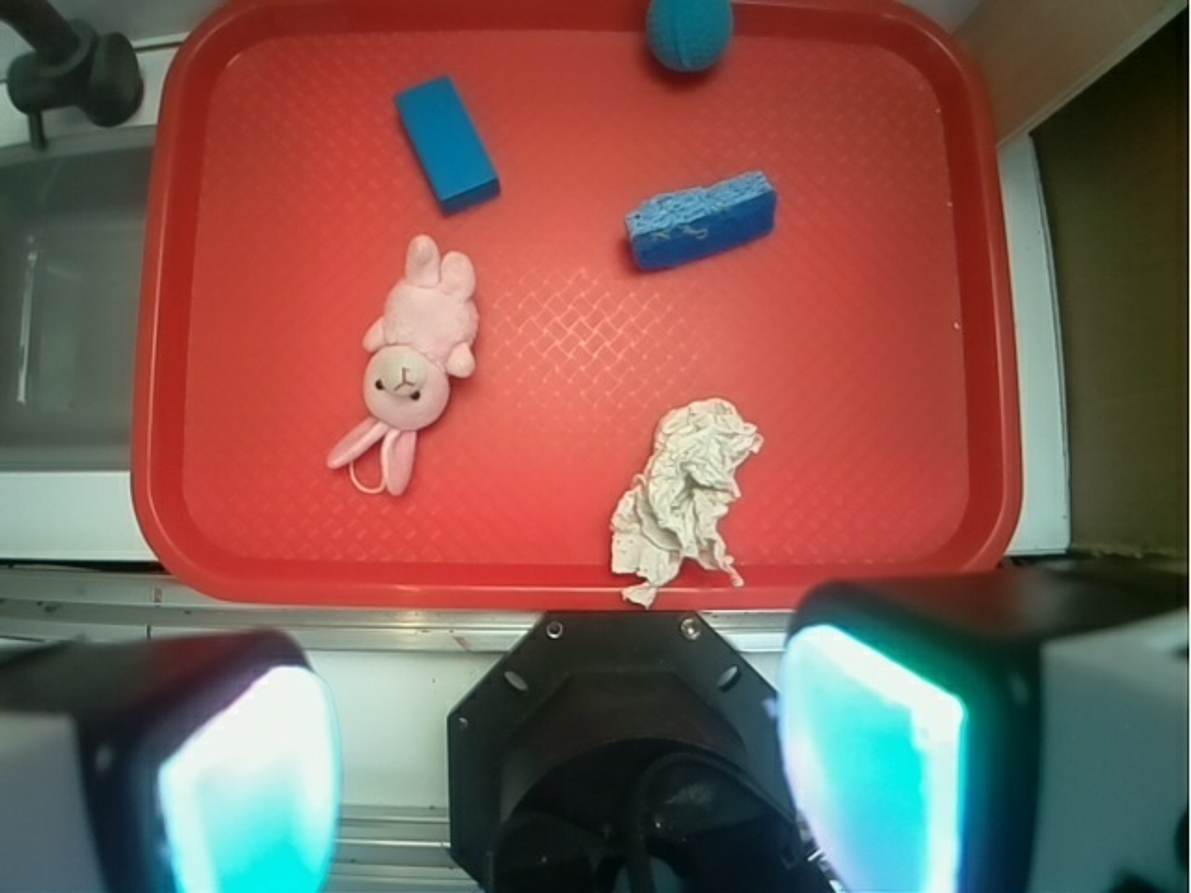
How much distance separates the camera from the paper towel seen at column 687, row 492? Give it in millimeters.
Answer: It's about 264mm away.
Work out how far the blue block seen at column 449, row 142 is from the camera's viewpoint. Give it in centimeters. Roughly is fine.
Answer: Somewhere near 28cm.
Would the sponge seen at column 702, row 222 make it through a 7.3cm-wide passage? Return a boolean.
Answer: true
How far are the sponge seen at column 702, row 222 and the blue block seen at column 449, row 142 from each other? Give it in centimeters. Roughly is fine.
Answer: Roughly 12cm.
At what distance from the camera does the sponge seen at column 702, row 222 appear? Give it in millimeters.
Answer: Close to 274mm.
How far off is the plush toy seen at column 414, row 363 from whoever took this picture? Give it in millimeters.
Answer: About 258mm from the camera.
